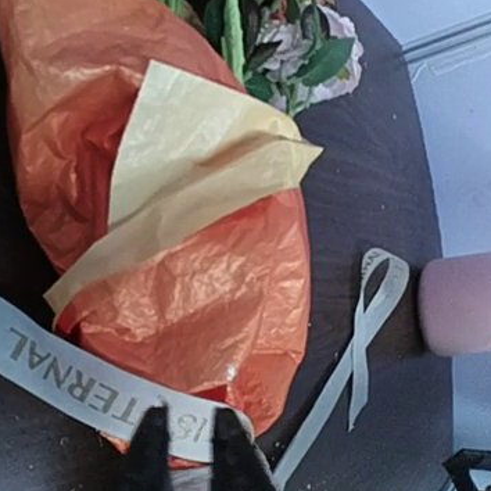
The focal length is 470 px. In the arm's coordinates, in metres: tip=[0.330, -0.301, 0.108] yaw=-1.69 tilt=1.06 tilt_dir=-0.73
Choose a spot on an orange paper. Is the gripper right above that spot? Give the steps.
Orange paper: pixel (207, 318)
Where the gripper would land: (5, 388)
Offset right in the picture ≈ 0.047 m
Offset up in the picture ≈ 0.030 m
Picture right, in the arm's axes = (cos(yaw), sin(yaw)) = (cos(-1.69), sin(-1.69)) = (-0.119, -0.993)
Picture up, in the arm's axes = (-sin(yaw), cos(yaw)) = (0.993, -0.119)
Move = offset right × picture right + offset up × picture up = 0.047 × (-0.119, -0.993) + 0.030 × (0.993, -0.119) = (0.024, -0.050) m
Goal = tip + move = (0.330, -0.301) + (0.024, -0.050) = (0.354, -0.351) m
Length of the move = √(0.024² + (-0.050)²) = 0.055 m
Lined up (within 0.02 m)? 0.055 ≥ 0.02, so no
